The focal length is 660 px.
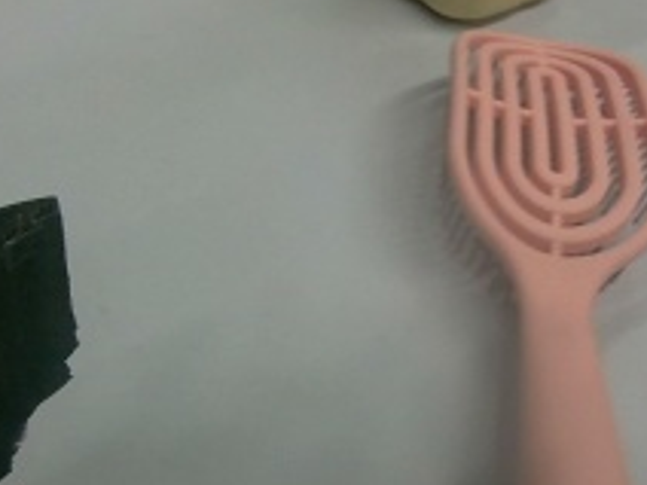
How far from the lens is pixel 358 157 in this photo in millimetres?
252

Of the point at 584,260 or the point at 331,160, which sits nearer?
the point at 584,260

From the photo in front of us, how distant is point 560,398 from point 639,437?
0.045 meters

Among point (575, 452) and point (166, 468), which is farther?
point (166, 468)

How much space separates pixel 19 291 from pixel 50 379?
0.013 metres

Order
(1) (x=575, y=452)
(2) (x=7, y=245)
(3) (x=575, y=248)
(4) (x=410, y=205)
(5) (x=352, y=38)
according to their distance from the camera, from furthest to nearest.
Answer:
(5) (x=352, y=38) → (4) (x=410, y=205) → (3) (x=575, y=248) → (1) (x=575, y=452) → (2) (x=7, y=245)

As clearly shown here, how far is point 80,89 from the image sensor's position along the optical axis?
26.8 cm

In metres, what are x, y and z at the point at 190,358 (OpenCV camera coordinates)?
(-0.039, 0.034, 0.198)

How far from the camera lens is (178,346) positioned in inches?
7.86

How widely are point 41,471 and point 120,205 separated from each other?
3.59 inches

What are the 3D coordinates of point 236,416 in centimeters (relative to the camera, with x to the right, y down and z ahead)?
(-2.4, 4.8, 18.8)

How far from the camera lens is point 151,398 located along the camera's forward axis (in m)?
0.190

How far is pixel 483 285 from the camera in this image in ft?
0.717

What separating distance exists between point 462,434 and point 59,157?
171 millimetres

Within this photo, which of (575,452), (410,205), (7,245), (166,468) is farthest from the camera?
(410,205)

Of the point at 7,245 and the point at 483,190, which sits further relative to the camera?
the point at 483,190

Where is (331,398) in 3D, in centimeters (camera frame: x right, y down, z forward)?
(0.2, 4.4, 19.2)

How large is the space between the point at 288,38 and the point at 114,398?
0.179m

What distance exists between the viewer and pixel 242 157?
0.249 meters

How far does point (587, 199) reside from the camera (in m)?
0.204

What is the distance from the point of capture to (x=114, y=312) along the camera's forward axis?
0.675 ft

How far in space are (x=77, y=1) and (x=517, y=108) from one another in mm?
211

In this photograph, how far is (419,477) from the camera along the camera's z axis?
0.180 m
